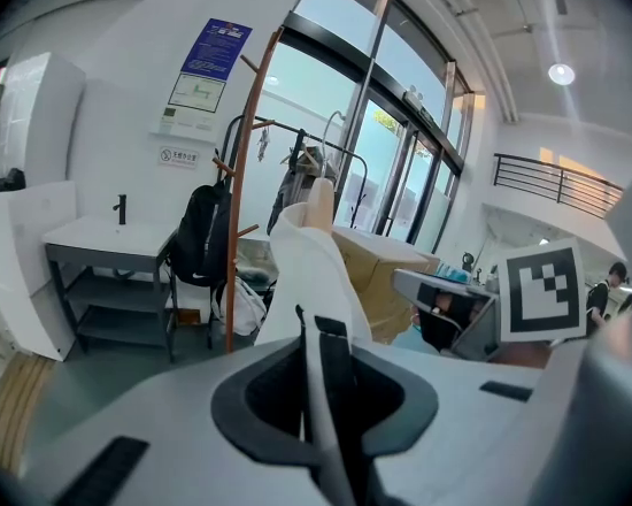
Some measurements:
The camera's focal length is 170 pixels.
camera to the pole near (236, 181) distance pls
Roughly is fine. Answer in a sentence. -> The z-distance from the camera to the pole near (236, 181) is 53 cm.
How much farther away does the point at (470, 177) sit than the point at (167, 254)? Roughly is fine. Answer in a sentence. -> The range offset of the point at (470, 177) beyond the point at (167, 254) is 182 cm.
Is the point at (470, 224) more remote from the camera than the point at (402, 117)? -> Yes.
